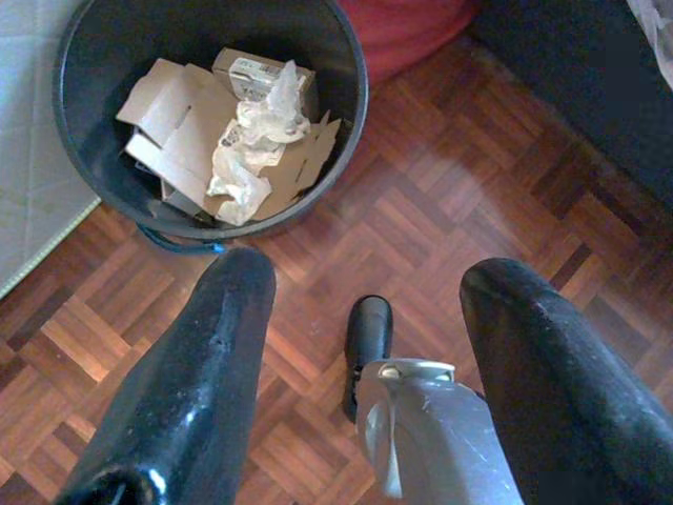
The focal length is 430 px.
How far does the surface at (348,284) lie from the point of view of this shot?
68.5 cm.
From where this photo was taken, how far away is the surface at (486,222)?
70.2 cm.
i need the depth for the surface at (428,41)
67.2 cm.
Distance of the surface at (387,121) from the lens?
71.2 cm.
Give the depth of the surface at (367,193) relative to the camera.
69.9 cm.
What's the depth to the surface at (460,251)?
69.6 cm.
Between the surface at (348,284) and the surface at (428,41), what's the distance?
40.5 cm.
Tell me the distance from the camera to the surface at (272,382).
66.6 cm.
